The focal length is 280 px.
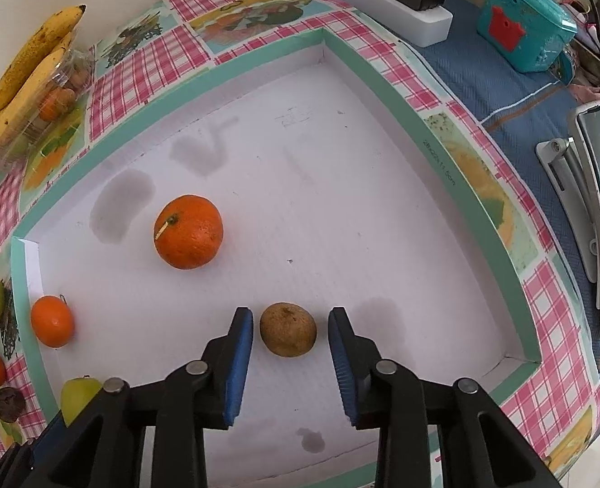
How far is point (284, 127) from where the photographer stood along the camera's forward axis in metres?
0.146

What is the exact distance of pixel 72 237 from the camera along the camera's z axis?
0.483 feet

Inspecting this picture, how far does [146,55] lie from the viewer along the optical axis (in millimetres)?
189

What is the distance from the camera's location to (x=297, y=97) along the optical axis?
0.150 m

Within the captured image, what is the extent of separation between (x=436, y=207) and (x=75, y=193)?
226 millimetres

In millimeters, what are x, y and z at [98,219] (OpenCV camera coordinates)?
(-132, -16, 147)

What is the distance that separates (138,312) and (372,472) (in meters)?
0.141

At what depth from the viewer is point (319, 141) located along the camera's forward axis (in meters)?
0.142

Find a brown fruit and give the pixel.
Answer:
(288, 328)

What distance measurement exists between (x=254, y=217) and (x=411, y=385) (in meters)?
0.103

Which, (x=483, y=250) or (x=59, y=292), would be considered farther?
(x=59, y=292)

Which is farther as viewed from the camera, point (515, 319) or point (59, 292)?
point (59, 292)

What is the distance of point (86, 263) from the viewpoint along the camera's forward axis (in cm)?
14.1

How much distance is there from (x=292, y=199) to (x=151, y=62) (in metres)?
0.189

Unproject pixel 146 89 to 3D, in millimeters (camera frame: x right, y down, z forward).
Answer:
(-117, -120, 166)

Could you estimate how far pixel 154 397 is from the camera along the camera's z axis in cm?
6.3

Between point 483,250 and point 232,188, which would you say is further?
point 232,188

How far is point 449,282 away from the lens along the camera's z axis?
0.120 m
